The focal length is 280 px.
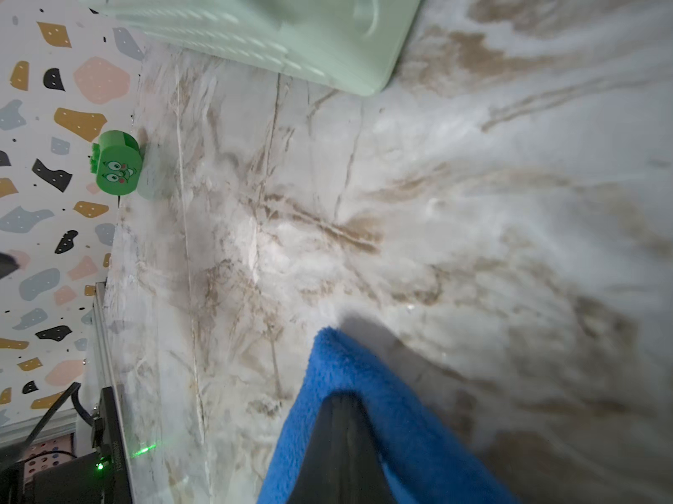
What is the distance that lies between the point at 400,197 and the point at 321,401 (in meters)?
0.067

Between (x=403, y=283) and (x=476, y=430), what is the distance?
4.2cm

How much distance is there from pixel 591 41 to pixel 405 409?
0.092 m

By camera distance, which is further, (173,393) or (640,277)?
(173,393)

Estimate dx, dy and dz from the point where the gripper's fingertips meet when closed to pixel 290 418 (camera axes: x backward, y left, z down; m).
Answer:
(-0.007, 0.019, 0.006)

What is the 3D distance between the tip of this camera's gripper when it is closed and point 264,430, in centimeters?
6.6

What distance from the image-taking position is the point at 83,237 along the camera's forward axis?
47.3cm

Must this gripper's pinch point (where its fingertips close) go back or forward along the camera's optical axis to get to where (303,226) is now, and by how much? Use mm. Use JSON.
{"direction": "forward", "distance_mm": 32}

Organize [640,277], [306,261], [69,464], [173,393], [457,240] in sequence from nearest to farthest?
[640,277] → [457,240] → [306,261] → [173,393] → [69,464]

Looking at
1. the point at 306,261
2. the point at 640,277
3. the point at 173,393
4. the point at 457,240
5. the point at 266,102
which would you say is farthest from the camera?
the point at 173,393

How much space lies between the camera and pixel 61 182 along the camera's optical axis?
0.426 meters

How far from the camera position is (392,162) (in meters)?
0.096

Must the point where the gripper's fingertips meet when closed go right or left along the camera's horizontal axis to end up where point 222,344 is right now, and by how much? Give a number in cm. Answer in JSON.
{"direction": "left", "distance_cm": 7.2}

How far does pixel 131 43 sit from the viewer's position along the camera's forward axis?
0.402 m

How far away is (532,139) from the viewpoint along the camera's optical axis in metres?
0.069

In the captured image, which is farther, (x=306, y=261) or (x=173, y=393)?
(x=173, y=393)

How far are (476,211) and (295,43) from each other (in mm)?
64

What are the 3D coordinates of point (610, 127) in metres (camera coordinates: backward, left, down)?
(-0.059, -0.059, -0.025)

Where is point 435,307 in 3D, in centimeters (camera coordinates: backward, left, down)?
(-8.4, -3.0, 1.5)

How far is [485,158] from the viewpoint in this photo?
0.076 meters

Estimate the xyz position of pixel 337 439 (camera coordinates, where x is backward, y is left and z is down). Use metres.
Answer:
(-0.074, 0.000, 0.046)

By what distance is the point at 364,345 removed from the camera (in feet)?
0.330

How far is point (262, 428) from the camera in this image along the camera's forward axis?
14.1 cm

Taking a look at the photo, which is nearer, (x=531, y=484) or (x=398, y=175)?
(x=531, y=484)

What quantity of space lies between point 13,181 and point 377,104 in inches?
21.52

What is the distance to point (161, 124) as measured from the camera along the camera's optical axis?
29.2cm

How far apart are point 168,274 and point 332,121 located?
0.207 m
